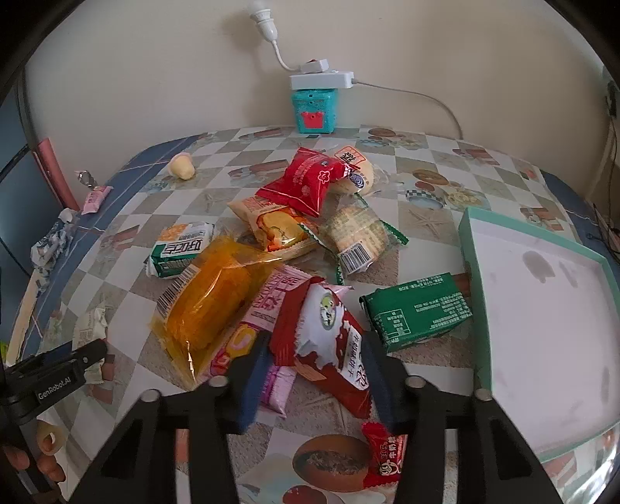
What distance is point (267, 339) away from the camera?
0.107 metres

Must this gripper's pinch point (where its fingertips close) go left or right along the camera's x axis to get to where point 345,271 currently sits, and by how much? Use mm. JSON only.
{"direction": "right", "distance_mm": 23}

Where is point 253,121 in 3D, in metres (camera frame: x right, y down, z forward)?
(-0.142, -0.356, 0.463)

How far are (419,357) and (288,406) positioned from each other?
0.095 m

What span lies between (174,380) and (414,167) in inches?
14.94

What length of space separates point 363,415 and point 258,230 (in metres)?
0.165

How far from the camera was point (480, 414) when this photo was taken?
52mm

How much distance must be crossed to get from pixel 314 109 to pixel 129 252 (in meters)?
0.380

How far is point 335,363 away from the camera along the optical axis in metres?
0.111

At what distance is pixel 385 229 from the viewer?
0.643ft

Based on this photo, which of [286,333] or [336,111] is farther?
[336,111]

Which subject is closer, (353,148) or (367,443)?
(367,443)

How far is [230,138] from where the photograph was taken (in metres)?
0.436

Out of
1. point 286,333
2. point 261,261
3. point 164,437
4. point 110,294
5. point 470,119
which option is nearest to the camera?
point 164,437

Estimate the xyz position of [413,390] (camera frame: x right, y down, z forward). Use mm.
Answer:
(34, 40, 69)

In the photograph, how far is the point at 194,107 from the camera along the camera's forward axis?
444mm

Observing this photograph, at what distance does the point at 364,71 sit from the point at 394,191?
0.975 feet

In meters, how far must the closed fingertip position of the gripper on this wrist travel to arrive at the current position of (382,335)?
0.042

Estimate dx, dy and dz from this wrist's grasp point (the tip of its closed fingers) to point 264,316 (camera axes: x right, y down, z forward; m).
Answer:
(-0.030, -0.011, 0.005)

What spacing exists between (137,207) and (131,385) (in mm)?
302

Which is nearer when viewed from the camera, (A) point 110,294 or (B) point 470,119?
(A) point 110,294

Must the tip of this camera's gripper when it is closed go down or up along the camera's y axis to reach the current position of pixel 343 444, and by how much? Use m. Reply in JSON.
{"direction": "down", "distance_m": 0.068}

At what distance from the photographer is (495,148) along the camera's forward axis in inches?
14.29

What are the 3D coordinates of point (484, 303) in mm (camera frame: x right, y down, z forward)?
(118, 21, 134)

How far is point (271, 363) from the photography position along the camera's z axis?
0.105 m

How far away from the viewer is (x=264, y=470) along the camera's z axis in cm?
10.8

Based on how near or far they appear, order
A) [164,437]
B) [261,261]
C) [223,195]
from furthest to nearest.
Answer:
[223,195]
[261,261]
[164,437]
